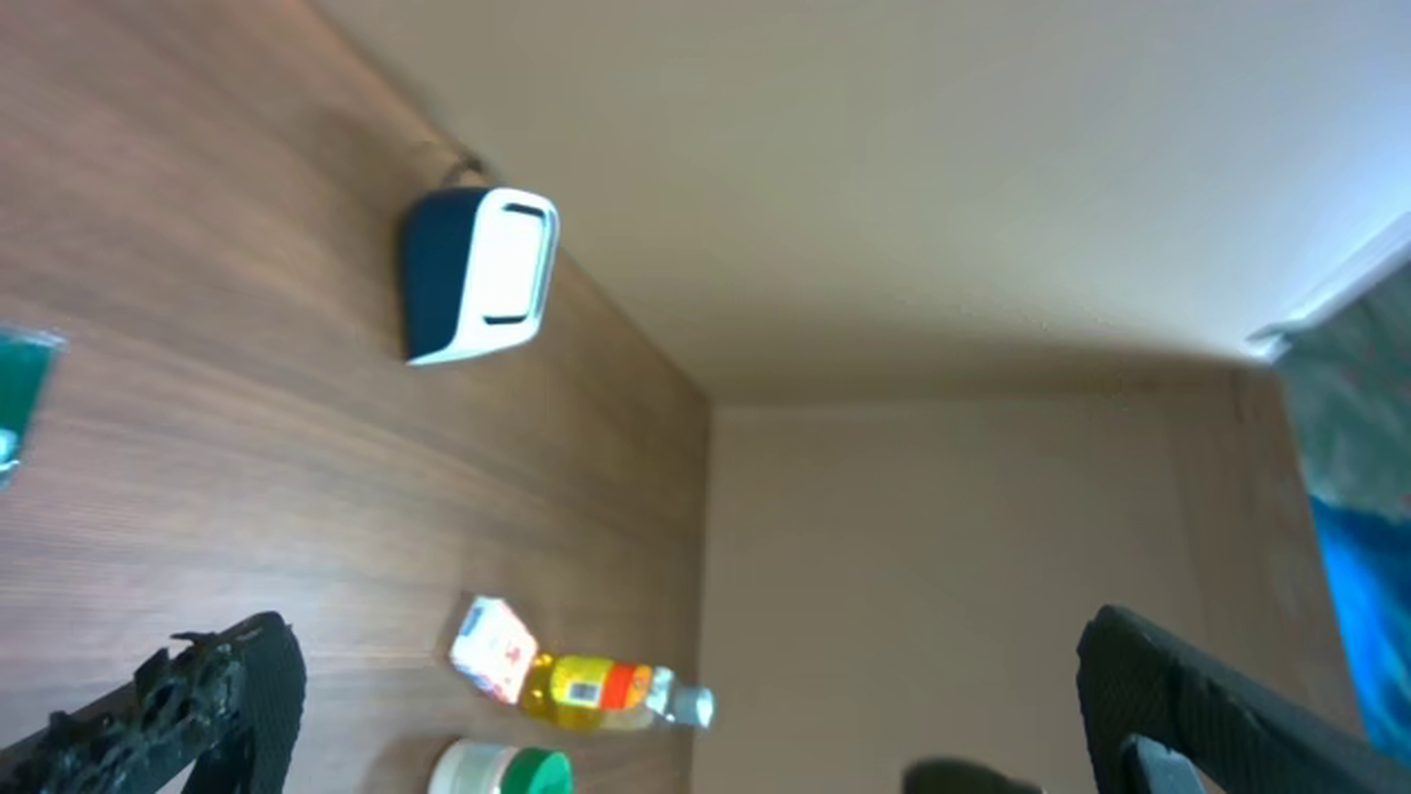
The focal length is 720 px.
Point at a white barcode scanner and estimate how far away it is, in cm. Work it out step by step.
Pixel: (477, 230)
Opposite edges: (479, 188), (479, 353)
Size in pixels = 353 - 188 = 165 px
True size ~ 11.0 cm
Depth = focal length * true size / size in pixels = 720 * 11.0 / 165 = 48.0 cm
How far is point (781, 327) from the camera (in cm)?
85.2
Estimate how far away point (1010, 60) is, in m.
0.43
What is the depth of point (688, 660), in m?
1.01
